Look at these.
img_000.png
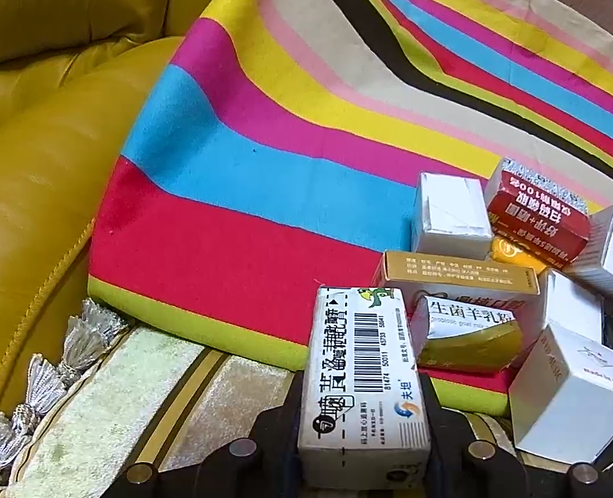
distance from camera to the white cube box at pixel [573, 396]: 88 mm
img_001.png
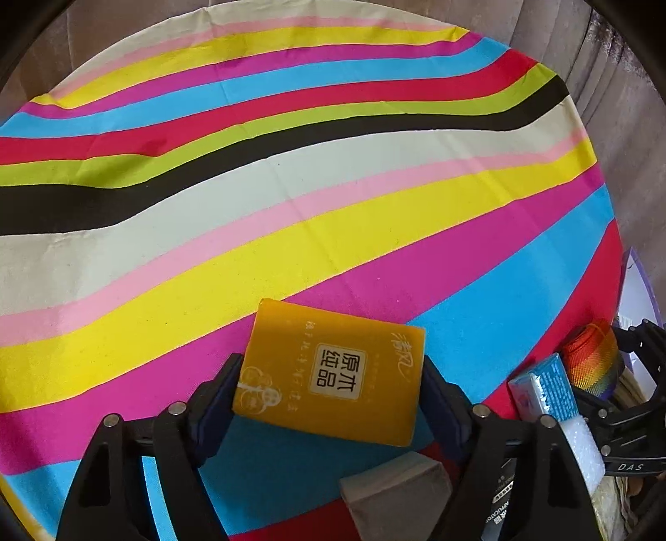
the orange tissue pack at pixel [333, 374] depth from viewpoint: 93 mm
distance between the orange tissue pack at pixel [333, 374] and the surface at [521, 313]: 142 mm
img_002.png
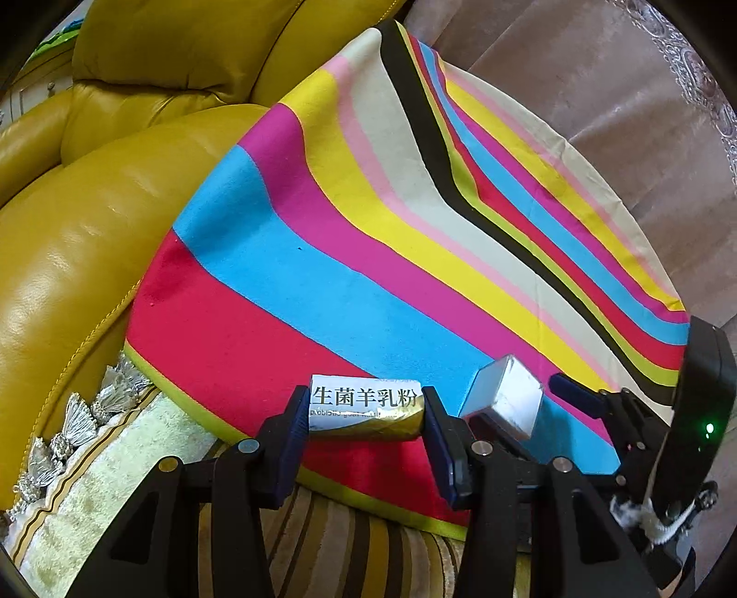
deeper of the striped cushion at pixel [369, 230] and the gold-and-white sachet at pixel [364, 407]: the striped cushion
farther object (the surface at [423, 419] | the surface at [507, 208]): the surface at [507, 208]
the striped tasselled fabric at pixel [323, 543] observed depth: 94 mm
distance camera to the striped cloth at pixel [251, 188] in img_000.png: 207 mm
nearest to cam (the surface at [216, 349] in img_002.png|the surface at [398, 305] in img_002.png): the surface at [216, 349] in img_002.png
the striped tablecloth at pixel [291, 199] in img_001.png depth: 171 mm
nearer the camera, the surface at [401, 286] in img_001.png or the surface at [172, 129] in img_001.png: the surface at [401, 286] in img_001.png
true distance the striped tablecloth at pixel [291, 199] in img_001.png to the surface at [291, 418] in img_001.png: 139 mm
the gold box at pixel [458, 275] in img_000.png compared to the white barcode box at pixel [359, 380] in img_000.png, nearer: the white barcode box
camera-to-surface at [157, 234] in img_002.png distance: 151 mm
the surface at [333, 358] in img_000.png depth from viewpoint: 103 mm
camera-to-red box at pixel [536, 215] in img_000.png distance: 143 mm
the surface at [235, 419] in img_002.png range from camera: 131 mm
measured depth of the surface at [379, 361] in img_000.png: 100 mm
